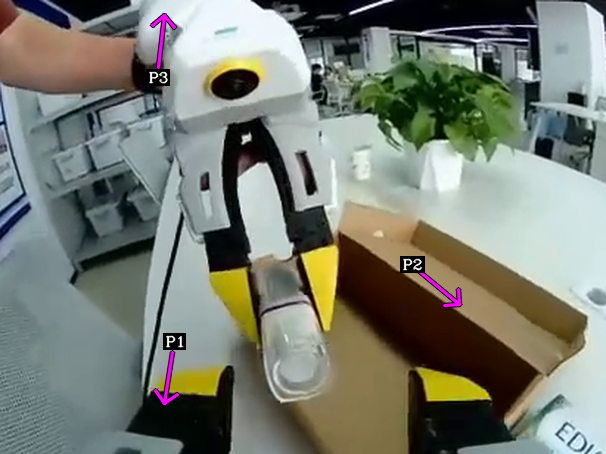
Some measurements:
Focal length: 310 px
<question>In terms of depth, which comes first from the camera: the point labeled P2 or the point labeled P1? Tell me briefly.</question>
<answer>The point labeled P1, it seems.</answer>
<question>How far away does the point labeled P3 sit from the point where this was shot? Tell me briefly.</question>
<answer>109 mm.</answer>
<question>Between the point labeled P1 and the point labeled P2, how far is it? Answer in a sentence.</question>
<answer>They're about 270 mm apart.</answer>
